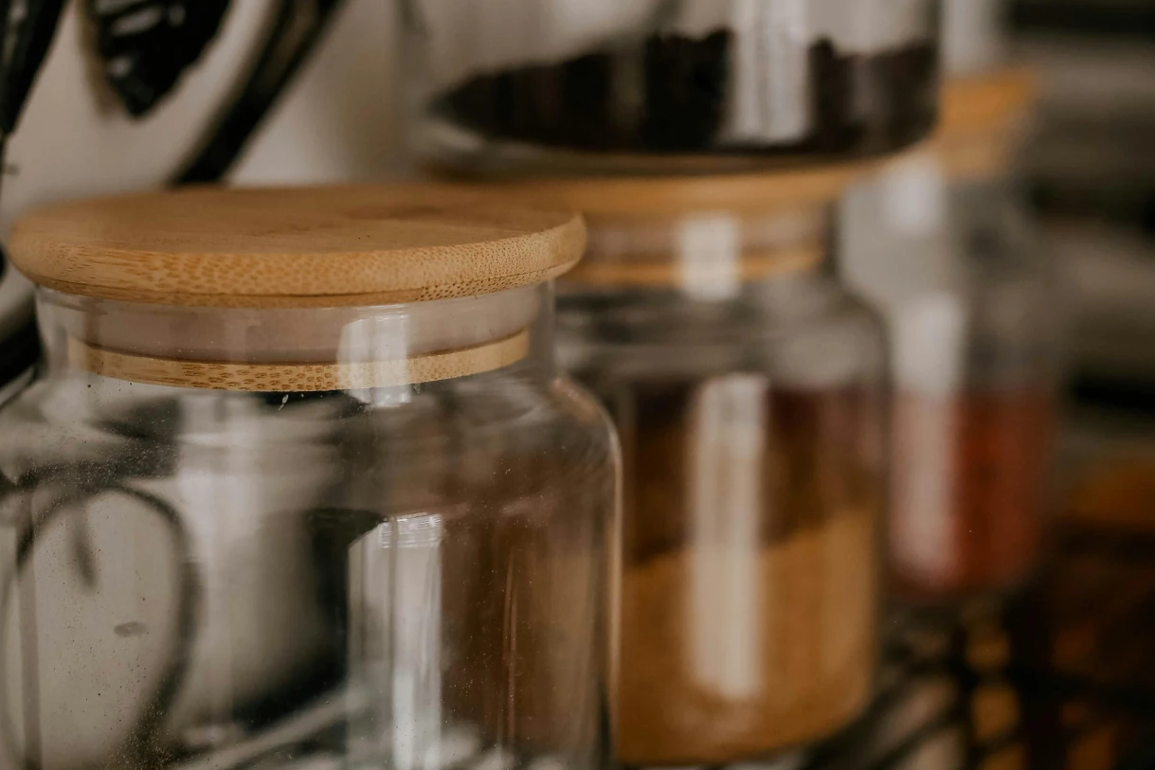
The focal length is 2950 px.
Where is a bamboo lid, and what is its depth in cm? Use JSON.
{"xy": [297, 242], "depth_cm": 41.0}
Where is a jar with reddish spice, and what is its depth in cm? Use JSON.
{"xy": [732, 456], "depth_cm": 50.1}
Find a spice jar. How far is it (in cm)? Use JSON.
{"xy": [298, 595], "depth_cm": 42.0}
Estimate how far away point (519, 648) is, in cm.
43.3
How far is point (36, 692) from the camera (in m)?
0.428
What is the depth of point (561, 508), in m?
0.439
